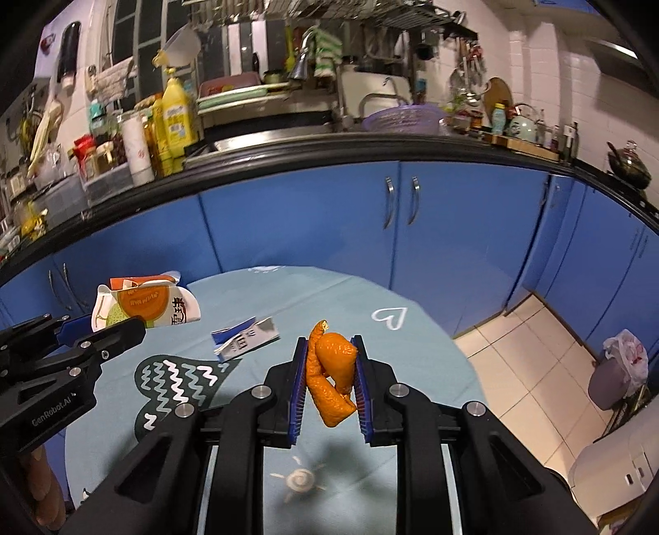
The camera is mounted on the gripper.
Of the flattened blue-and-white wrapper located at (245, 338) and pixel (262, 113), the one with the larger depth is pixel (262, 113).
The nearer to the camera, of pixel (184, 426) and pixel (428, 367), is pixel (184, 426).
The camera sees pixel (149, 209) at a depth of 33.2 cm.
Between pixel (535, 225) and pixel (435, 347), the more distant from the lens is pixel (535, 225).
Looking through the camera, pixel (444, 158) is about 46.3 cm away.
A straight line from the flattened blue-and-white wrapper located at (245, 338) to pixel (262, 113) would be 80.4 cm long.
